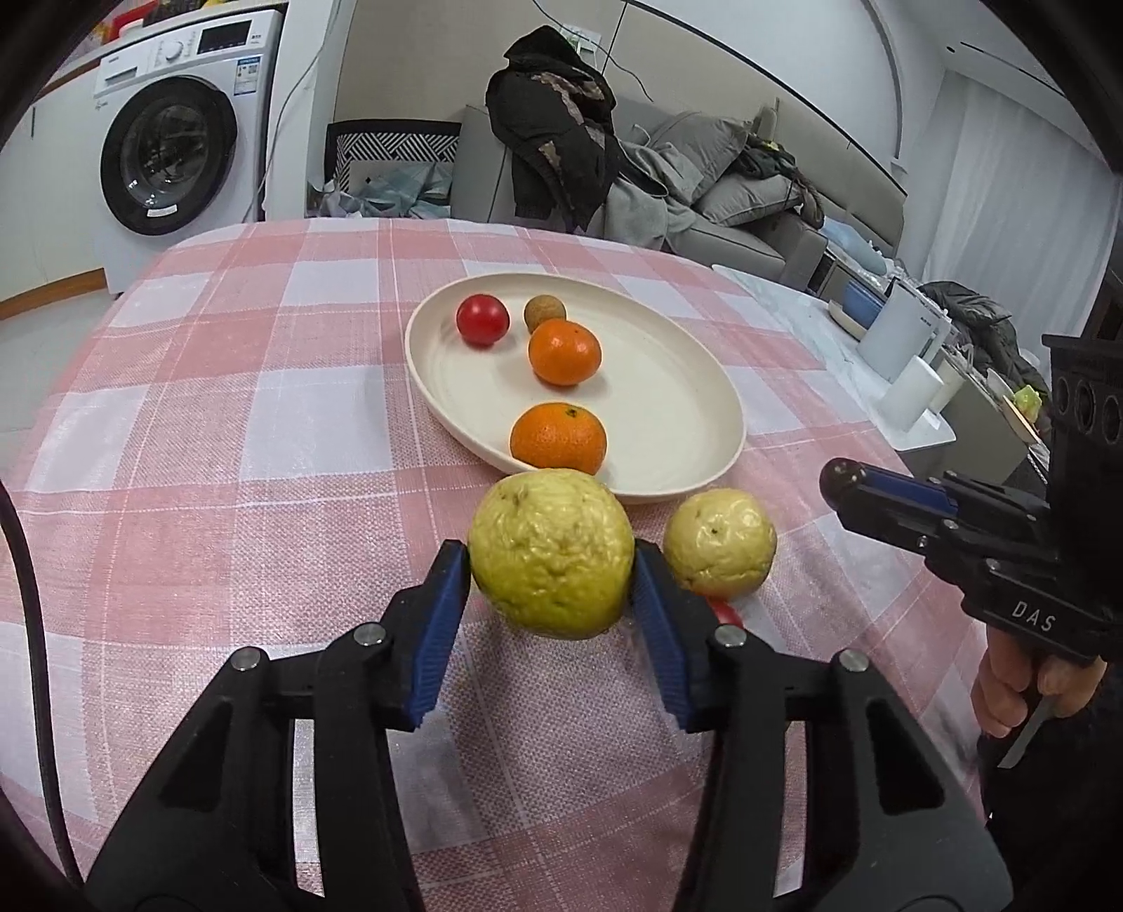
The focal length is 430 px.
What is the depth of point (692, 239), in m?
1.185
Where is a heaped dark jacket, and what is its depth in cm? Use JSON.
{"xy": [555, 120], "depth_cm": 80.7}
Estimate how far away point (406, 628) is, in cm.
8.4
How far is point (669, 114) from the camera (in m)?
1.417
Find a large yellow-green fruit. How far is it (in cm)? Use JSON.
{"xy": [549, 553], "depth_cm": 10.3}
